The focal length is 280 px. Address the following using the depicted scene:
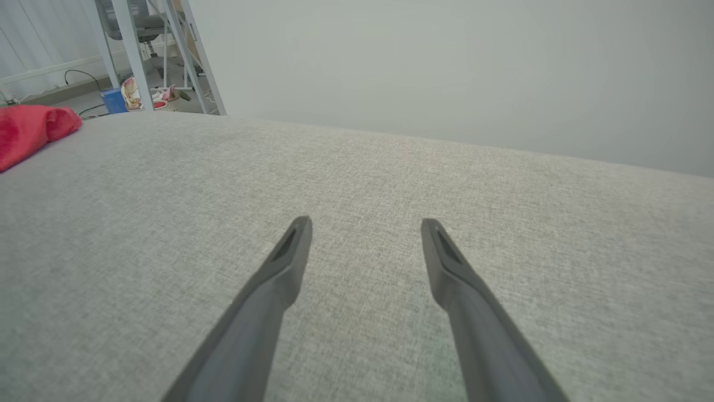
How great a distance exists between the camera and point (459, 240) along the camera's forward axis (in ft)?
0.463

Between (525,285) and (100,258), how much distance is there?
21.7 cm

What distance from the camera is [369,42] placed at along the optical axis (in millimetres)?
447

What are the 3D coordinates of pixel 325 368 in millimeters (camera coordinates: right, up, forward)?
(-11, -59, 95)

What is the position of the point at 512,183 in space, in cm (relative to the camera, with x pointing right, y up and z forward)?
(10.7, 1.1, 18.5)

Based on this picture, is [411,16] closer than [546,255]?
No

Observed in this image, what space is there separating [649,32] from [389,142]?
339mm

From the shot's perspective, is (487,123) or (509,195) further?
(487,123)

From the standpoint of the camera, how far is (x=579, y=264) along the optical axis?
0.125m

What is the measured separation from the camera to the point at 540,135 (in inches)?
16.16

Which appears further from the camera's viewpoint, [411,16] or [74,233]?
[411,16]

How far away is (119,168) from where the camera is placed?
0.775ft

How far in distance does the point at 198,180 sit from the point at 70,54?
10.220 ft

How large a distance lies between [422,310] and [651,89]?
1.446 feet

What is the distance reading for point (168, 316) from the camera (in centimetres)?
11.6

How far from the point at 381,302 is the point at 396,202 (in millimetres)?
71

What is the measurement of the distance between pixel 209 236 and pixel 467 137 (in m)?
0.431

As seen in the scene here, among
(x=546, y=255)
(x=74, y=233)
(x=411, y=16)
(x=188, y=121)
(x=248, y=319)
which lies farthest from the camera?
(x=411, y=16)

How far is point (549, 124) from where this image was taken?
397 millimetres

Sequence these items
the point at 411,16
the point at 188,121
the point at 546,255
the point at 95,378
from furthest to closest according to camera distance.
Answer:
the point at 411,16 > the point at 188,121 > the point at 546,255 > the point at 95,378

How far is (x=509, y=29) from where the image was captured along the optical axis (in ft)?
1.166

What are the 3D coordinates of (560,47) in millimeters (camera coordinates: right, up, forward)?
(264, 196, 342)

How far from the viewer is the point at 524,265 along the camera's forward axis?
126 millimetres
